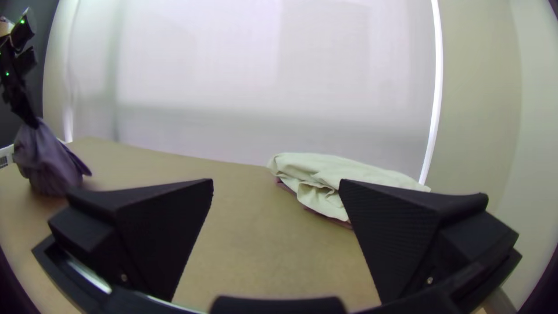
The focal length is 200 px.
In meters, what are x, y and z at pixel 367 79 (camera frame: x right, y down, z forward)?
(0.288, -0.178, 0.596)

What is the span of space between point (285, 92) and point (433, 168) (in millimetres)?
650

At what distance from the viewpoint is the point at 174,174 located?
0.45m

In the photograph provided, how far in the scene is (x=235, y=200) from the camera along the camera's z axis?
14.59 inches

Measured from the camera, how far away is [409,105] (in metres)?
0.60

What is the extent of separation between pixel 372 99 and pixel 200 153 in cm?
61.8

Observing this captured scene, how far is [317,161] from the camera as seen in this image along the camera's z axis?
396 millimetres

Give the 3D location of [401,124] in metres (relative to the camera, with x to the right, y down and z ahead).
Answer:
(0.433, -0.031, 0.612)

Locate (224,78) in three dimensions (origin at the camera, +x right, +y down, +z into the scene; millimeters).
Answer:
(-181, -182, 624)

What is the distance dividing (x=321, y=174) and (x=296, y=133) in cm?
30.3

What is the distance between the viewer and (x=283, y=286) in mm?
181

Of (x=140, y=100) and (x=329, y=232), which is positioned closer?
(x=329, y=232)

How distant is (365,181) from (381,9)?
616 millimetres

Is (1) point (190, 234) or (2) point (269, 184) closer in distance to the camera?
(1) point (190, 234)

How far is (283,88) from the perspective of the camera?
61.9 centimetres

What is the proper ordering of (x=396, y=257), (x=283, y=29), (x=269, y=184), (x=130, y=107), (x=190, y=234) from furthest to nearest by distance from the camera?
(x=130, y=107)
(x=283, y=29)
(x=269, y=184)
(x=190, y=234)
(x=396, y=257)

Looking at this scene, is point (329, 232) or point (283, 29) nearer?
point (329, 232)

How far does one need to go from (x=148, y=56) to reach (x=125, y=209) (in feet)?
2.67

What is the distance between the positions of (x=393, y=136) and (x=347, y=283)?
0.57 meters

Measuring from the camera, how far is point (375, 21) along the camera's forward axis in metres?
0.56

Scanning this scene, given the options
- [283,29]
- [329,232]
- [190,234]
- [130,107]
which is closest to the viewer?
[190,234]

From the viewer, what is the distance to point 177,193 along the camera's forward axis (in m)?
0.07

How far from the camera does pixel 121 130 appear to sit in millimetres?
686
